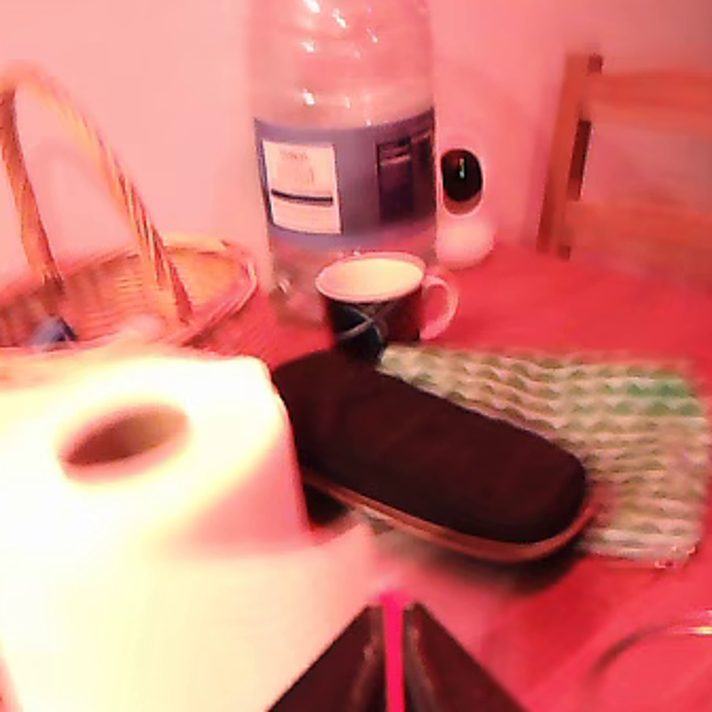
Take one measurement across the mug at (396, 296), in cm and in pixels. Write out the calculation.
Real size ≈ 10.3 cm
Edge pixels: (327, 319), (446, 280)
Apparent size = √((446 - 327)² + (319 - 280)²) = 125 px
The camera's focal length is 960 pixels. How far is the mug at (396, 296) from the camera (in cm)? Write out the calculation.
Distance from the camera = focal length × real size / apparent size = 960 × 10.3 / 125 = 79.1 cm
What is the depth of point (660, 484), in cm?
55.8
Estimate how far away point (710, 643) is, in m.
0.48
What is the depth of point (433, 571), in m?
0.53
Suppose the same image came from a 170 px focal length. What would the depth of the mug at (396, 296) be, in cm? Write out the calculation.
Distance from the camera = focal length × real size / apparent size = 170 × 10.3 / 125 = 14.0 cm
